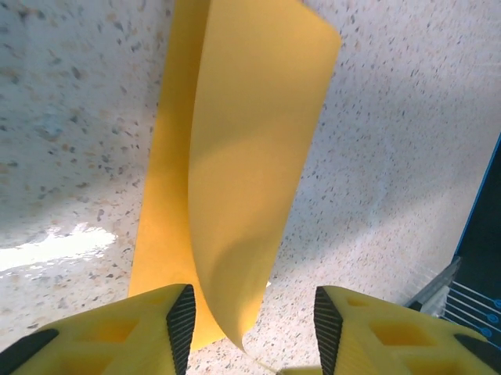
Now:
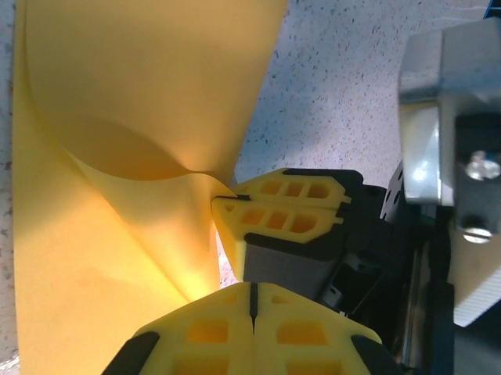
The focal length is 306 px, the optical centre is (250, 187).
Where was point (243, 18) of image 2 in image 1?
[298, 85]
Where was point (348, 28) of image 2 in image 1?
[388, 76]
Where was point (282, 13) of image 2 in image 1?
[329, 76]
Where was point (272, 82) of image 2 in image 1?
[322, 129]
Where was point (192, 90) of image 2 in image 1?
[260, 142]
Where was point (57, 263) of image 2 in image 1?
[163, 273]
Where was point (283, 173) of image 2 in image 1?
moved
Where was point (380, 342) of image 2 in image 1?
on the gripper
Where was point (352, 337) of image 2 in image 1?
on the gripper
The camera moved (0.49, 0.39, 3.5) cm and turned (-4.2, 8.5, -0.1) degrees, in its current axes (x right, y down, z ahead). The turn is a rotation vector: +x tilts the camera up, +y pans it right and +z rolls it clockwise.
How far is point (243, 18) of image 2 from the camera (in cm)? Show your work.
In image 1: (298, 85)
Lens distortion: small
With the camera's turn undone = (298, 85) rotated by (4.2, -8.5, 0.1) degrees = (253, 61)
Disparity in y = 61 - 18 = 43 px
Pixels from centre = 61 - 187 = -126 px
Depth = (focal length · move down - pixels from centre · move ahead) / disparity = (306 · 0.39 - (-126) · 3.5) / 43 = (119.34 - (-441)) / 43 = 560.34 / 43 = 13.0 cm
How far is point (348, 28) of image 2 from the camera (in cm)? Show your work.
In image 1: (388, 76)
Lens distortion: small
With the camera's turn undone = (388, 76) rotated by (4.2, -8.5, 0.1) degrees = (340, 57)
Disparity in y = 57 - 28 = 29 px
Pixels from centre = 57 - 187 = -130 px
Depth = (focal length · move down - pixels from centre · move ahead) / disparity = (306 · 0.39 - (-130) · 3.5) / 29 = (119.34 - (-455)) / 29 = 574.34 / 29 = 19.8 cm
